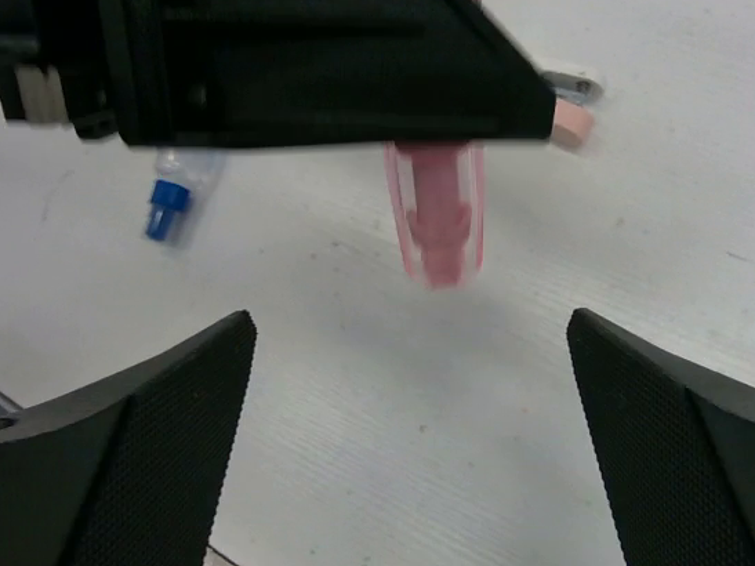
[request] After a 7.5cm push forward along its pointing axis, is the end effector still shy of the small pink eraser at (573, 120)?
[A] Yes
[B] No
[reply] A
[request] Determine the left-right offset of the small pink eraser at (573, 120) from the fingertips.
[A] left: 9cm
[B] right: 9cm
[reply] B
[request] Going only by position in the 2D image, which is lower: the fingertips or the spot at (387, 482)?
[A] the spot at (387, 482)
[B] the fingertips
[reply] A
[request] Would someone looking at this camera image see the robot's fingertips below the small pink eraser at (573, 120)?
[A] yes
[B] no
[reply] A
